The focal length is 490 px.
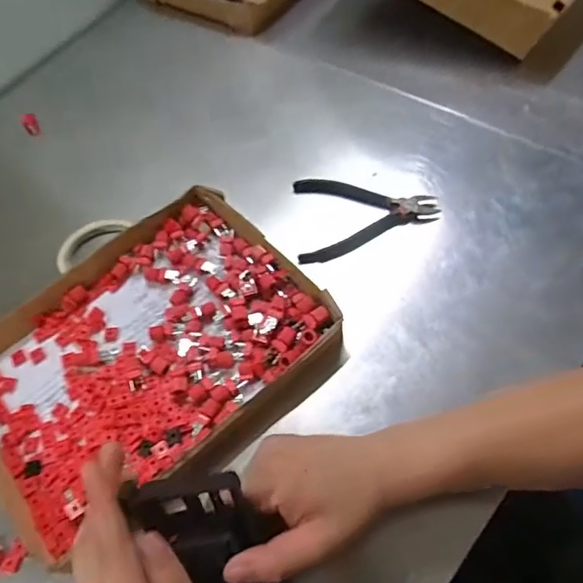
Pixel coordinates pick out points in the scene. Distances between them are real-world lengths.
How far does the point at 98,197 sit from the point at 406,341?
0.648m

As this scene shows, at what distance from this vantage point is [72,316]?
480 millimetres

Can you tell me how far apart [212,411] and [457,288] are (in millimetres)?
255

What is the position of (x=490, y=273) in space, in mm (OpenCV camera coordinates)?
(188, -16, 477)

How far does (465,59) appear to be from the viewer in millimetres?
717

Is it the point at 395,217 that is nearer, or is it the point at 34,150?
the point at 395,217

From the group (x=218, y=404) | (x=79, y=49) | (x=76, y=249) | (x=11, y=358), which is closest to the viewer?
(x=218, y=404)

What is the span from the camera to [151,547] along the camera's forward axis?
10.41 inches

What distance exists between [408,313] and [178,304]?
221 millimetres

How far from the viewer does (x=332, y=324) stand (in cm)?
43.0

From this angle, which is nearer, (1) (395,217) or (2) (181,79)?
(1) (395,217)

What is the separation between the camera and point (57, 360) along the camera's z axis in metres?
0.461

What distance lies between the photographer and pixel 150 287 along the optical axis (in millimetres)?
496

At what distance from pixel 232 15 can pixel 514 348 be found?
1.917 feet

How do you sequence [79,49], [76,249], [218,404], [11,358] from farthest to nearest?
[79,49], [76,249], [11,358], [218,404]

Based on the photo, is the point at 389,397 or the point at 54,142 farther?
the point at 54,142

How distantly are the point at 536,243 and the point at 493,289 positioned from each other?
0.215 ft

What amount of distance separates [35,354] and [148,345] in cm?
11.2

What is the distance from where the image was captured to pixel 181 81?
33.32 inches

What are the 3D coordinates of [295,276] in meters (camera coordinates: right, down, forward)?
(0.003, -0.013, 0.465)

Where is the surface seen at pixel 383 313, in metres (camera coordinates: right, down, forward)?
(0.089, 0.022, 0.483)

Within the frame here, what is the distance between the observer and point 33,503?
0.386 m

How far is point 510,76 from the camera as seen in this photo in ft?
2.222
